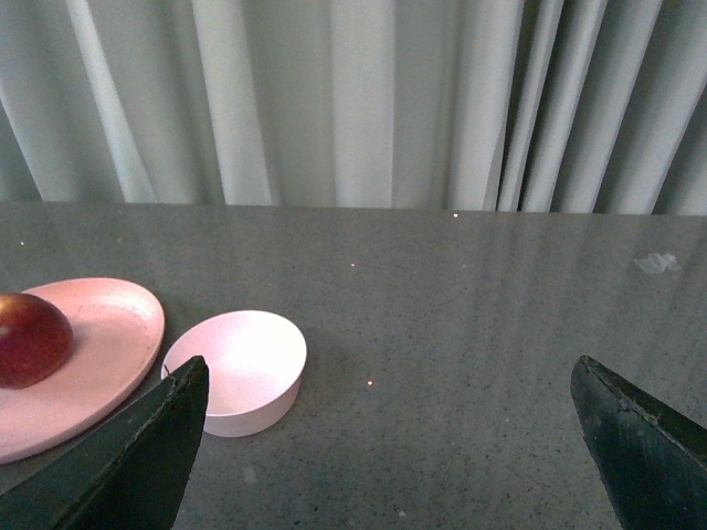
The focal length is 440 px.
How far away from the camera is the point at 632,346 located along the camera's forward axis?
17.56 inches

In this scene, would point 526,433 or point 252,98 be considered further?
point 252,98

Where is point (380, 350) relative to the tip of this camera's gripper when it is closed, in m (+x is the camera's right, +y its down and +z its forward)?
(0.019, 0.058, 0.341)

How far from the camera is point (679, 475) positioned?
0.234 ft

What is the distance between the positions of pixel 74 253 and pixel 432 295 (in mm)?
491

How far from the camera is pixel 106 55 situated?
0.588 meters

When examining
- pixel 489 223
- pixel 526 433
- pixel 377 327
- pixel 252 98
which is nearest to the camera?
pixel 526 433

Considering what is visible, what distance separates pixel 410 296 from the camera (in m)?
0.518

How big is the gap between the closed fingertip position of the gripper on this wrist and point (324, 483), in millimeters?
264

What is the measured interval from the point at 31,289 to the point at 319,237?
353mm

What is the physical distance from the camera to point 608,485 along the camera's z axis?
0.089 m

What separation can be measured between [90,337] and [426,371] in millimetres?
349

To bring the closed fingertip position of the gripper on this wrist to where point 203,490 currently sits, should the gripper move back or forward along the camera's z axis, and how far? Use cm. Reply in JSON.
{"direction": "forward", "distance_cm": 22.0}

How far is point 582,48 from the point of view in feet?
1.750

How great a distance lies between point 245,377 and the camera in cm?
40.8

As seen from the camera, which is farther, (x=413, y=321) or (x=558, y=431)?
(x=413, y=321)

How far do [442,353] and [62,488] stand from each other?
1.317 ft

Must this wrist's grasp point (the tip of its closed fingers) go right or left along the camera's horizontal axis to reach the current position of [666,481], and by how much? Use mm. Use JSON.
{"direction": "right", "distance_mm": 45}

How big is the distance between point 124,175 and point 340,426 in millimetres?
589

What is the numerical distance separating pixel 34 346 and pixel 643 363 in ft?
1.868

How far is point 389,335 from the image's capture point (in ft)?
1.517

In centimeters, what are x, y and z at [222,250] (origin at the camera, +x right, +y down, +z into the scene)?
(-18.2, -2.8, 61.0)

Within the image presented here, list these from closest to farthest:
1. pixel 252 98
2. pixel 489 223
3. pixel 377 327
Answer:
1. pixel 377 327
2. pixel 252 98
3. pixel 489 223

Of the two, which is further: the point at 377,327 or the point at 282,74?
the point at 282,74

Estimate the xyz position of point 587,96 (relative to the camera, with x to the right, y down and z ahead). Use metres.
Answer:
(0.316, -0.236, 0.591)

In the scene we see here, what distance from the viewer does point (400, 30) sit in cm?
56.4

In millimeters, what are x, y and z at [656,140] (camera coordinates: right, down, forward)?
(426, -182, 613)
